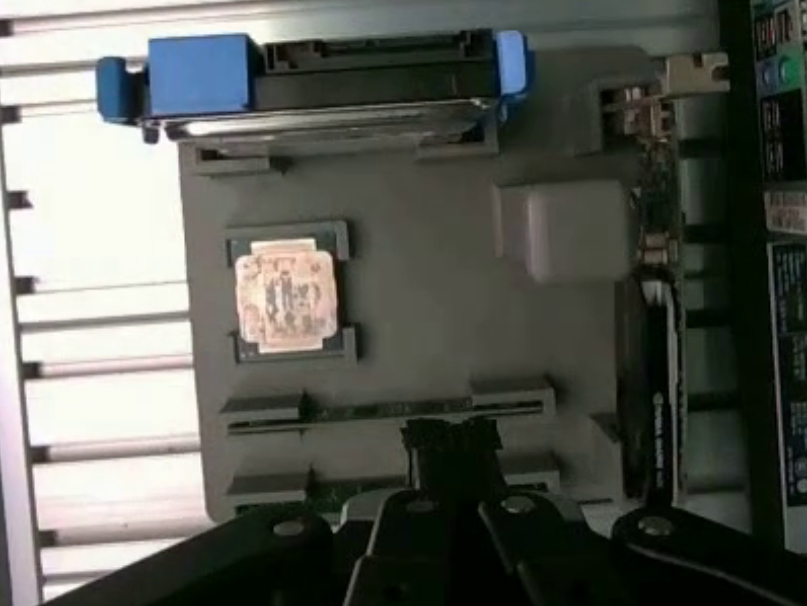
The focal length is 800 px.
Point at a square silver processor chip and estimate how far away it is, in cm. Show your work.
Pixel: (286, 294)
Opposite edges: (283, 240), (290, 353)
Size in the image = √((290 − 283)² + (353 − 240)²) = 113 px
True size ≈ 5.0 cm
Depth = focal length × true size ÷ size in the image = 800 × 5.0 ÷ 113 = 35.4 cm
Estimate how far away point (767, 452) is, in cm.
36.3
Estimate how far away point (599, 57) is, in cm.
36.6
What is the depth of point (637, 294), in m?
0.299
